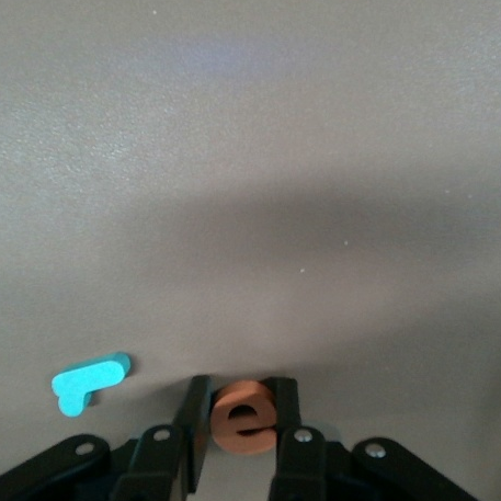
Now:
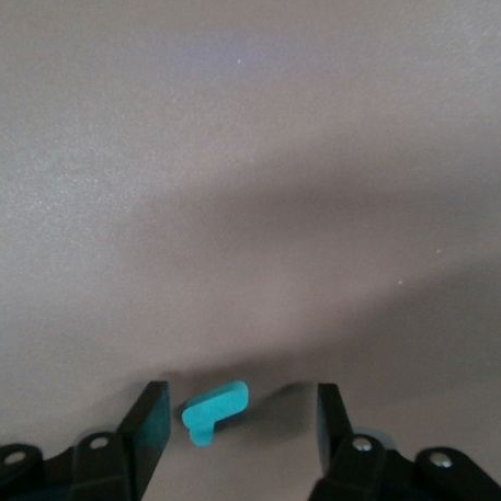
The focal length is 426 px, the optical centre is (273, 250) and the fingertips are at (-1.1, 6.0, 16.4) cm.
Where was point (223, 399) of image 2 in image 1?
[97, 369]
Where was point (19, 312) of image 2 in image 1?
out of view
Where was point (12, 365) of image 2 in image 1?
out of view
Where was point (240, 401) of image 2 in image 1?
[116, 373]
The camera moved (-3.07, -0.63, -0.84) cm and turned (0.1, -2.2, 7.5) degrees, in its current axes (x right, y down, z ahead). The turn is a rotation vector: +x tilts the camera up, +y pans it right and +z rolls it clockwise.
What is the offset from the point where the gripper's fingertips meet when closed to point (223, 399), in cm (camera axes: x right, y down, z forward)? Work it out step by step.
In image 1: (97, 369)
Lens distortion: small
With the camera's turn undone = (97, 369) rotated by (-0.1, 2.2, -7.5) degrees = (132, 389)
Shift in x = 132 - 223 = -91 px
Pixels from centre = 132 - 273 = -141 px
Depth = (focal length * move right - pixels from centre * move ahead) / shift = (426 * (-3.07) - (-141) * (-0.84)) / (-91) = (-1307.82 - 118.44) / (-91) = -1426.26 / (-91) = 15.7 cm
Right of the camera = (x - centre x) * depth / focal length = (223 - 273) * 15.7 / 426 = -1.8 cm
Down from the camera = (y - centre y) * depth / focal length = (399 - 250) * 15.7 / 426 = 5.5 cm
From the fingertips = (right, down, depth) - fingertips = (-1.8, 5.5, 15.7) - (-1.1, 6.0, 16.4) = (-0.7, -0.5, -0.7) cm
Would closing now pinch that exact spot? yes
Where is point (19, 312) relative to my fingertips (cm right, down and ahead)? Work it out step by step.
In image 1: out of view, so can't triangulate
Estimated depth: about 15.6 cm
Right of the camera = (x - centre x) * depth / focal length = (19 - 273) * 15.6 / 426 = -9.3 cm
Down from the camera = (y - centre y) * depth / focal length = (312 - 250) * 15.6 / 426 = 2.3 cm
From the fingertips = (right, down, depth) - fingertips = (-9.3, 2.3, 15.6) - (-1.1, 6.0, 16.4) = (-8.2, -3.7, -0.8) cm
Would closing now pinch that exact spot? no
